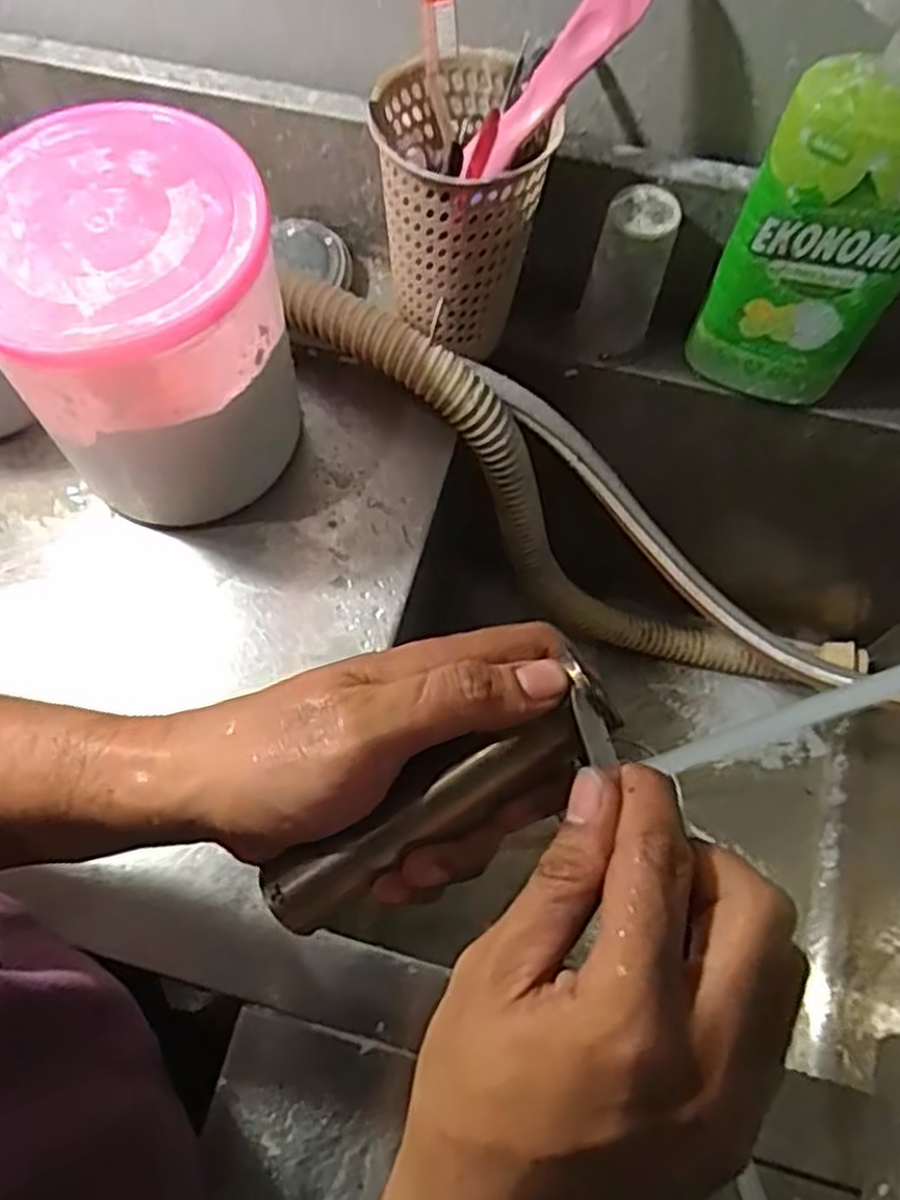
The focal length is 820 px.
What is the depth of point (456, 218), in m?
0.449
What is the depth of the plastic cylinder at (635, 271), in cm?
51.0
